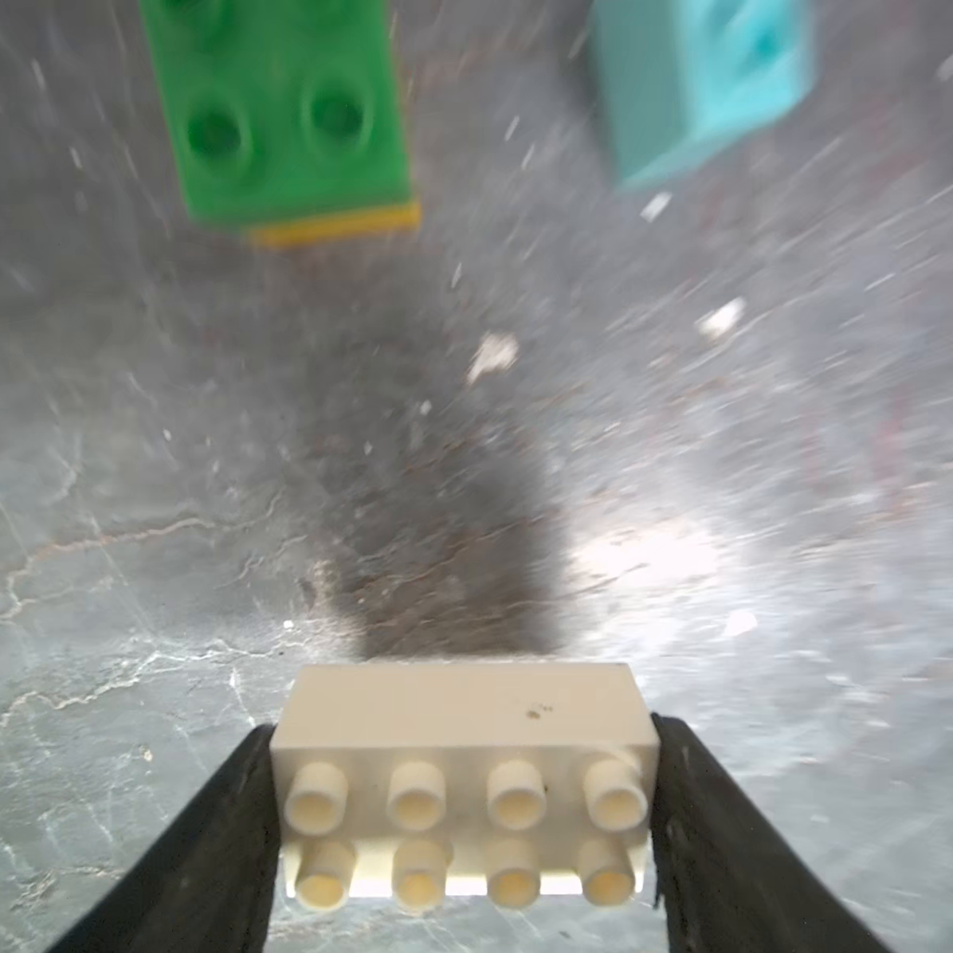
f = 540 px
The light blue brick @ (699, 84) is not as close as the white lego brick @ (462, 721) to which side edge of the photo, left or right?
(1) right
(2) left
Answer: (2)
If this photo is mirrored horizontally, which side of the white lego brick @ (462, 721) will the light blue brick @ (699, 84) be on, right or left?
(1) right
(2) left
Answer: (2)
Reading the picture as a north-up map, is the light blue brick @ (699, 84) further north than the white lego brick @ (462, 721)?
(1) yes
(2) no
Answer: (1)
